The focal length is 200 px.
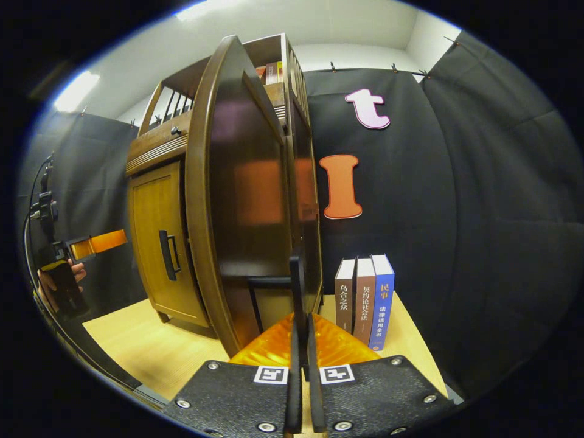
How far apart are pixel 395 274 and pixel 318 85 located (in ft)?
3.805

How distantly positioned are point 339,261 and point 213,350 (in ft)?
2.204

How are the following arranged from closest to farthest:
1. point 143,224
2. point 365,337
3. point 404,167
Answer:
1. point 365,337
2. point 143,224
3. point 404,167

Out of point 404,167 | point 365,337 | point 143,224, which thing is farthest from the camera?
point 404,167

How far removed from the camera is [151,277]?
50.2cm

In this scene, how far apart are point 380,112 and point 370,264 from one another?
81.1cm

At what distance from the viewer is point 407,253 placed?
761 millimetres

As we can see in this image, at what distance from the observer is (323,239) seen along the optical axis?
2.838 feet

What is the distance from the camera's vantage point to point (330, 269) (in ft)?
2.850

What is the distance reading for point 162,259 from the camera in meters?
0.472

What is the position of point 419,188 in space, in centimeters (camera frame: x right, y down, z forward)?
(56.7, -15.7, 72.4)

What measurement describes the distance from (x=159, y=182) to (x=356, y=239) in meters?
0.796

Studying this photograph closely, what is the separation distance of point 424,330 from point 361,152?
1131mm

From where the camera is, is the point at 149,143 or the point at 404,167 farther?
the point at 404,167

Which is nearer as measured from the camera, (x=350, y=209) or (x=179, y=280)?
(x=179, y=280)

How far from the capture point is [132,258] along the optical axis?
93.1 centimetres

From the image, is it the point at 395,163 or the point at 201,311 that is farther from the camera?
the point at 395,163

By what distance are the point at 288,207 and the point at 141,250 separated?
1.748 ft

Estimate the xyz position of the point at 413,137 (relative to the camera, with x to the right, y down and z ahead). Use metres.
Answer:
(0.565, -0.442, 0.706)

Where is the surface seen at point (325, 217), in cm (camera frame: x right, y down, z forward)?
(14.6, -0.8, 84.8)

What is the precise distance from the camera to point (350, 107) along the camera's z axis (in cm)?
77.2

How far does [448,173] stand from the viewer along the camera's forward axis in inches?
25.94

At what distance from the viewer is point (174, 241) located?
1.465 ft
